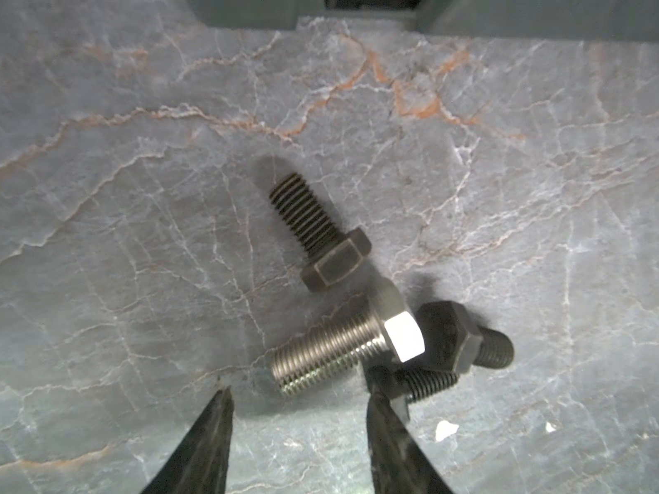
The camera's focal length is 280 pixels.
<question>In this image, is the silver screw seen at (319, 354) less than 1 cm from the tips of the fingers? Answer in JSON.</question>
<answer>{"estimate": false}</answer>
